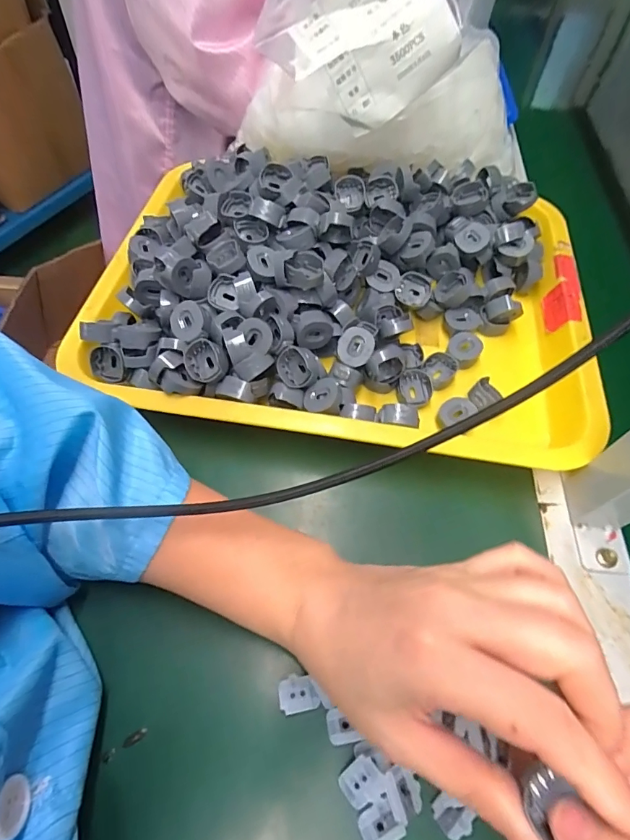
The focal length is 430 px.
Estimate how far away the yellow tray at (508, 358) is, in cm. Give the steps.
Opposite edges: (62, 337), (610, 417)
True span ≈ 44.4 cm
Span in pixels = √((610 − 62)² + (417 − 337)²) = 554 px
Distance = focal length × true span / span in pixels = 430 × 44.4 / 554 = 34.5 cm
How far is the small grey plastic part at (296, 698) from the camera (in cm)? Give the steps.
Opposite edges: (278, 698), (320, 698)
True span ≈ 2.2 cm
Span in pixels = 320 − 278 = 42 px
Distance = focal length × true span / span in pixels = 430 × 2.2 / 42 = 22.5 cm
